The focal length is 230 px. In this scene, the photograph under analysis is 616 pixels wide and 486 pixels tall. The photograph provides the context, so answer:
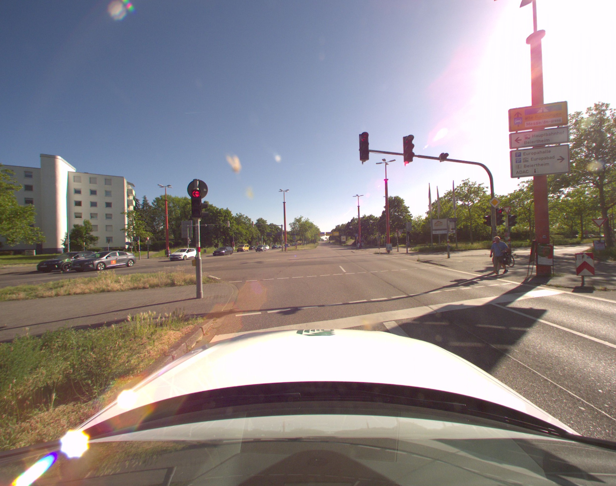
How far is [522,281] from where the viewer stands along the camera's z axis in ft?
28.4

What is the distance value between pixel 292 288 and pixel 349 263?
10019mm

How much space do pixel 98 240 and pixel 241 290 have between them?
66701 mm

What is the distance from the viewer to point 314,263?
57.9 ft

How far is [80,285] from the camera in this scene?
8568mm

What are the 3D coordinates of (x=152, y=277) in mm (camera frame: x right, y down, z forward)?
(-6966, 1532, 10033)

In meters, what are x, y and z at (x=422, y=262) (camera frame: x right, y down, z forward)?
(7.98, 1.50, 16.70)

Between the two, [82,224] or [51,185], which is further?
[82,224]

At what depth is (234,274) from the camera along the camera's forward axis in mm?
11887

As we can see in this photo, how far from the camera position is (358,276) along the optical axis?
10.5 meters

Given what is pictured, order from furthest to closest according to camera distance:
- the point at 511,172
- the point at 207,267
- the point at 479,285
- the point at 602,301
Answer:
the point at 207,267, the point at 511,172, the point at 479,285, the point at 602,301

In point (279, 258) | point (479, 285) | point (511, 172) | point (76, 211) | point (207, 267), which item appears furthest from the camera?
point (76, 211)

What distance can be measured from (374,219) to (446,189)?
3382 centimetres

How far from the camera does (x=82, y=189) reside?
2093 inches

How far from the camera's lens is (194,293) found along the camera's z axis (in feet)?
24.5

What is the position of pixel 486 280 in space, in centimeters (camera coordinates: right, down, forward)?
(675, 150, 892)

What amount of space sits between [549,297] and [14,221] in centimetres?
5738

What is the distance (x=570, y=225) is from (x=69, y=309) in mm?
108486

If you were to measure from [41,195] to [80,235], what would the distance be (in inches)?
589

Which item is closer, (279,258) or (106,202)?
(279,258)

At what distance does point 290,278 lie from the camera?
34.4 ft

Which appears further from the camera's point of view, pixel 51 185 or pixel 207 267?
pixel 51 185

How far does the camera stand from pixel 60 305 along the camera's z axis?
6640mm
